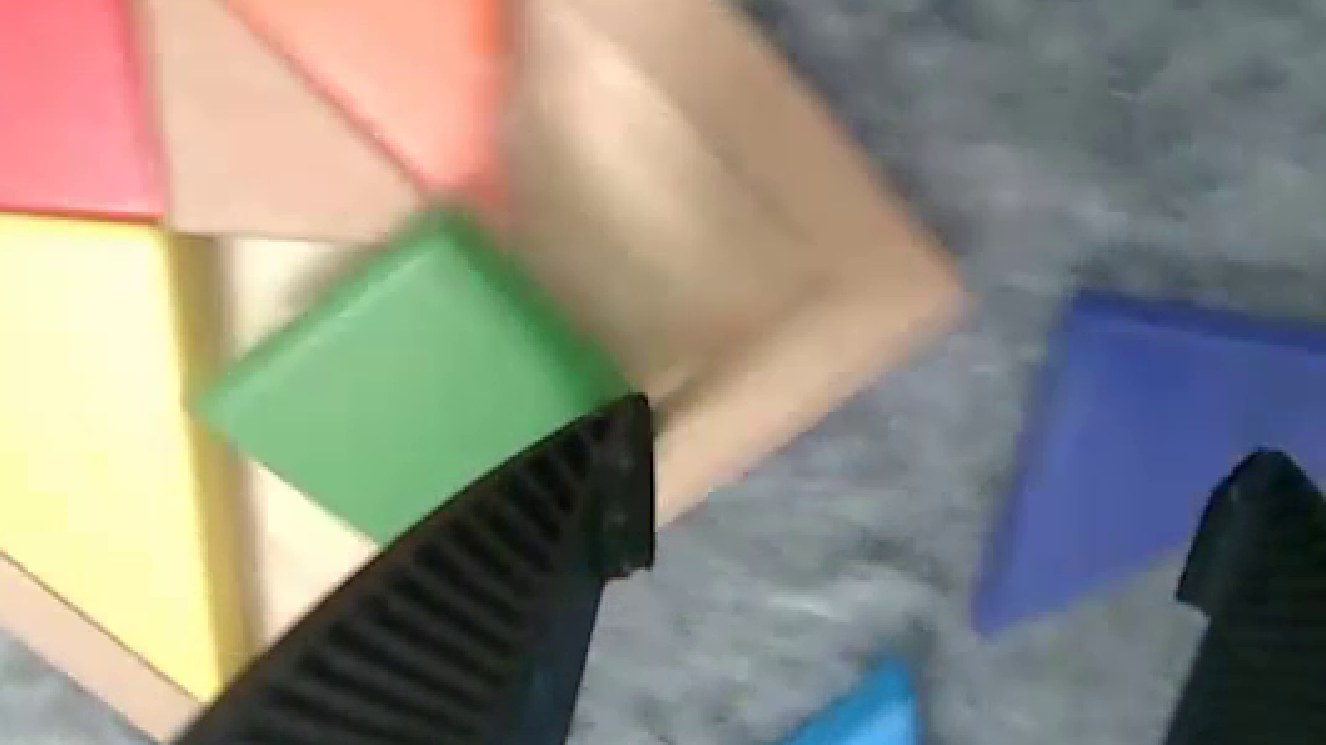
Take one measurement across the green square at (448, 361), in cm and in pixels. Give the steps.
Physical span ≈ 3.6 cm
Endpoints: (296, 491), (537, 287)
Span in pixels = √((537 − 296)² + (491 − 287)²) = 316 px
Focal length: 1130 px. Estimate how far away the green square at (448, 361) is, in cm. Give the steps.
Distance = focal length × physical span / span in pixels = 1130 × 3.6 / 316 = 12.9 cm
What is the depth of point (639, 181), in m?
0.122
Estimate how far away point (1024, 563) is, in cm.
13.4
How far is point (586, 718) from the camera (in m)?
0.159
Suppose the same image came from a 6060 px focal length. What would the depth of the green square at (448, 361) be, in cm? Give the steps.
Distance = focal length × physical span / span in pixels = 6060 × 3.6 / 316 = 69.0 cm
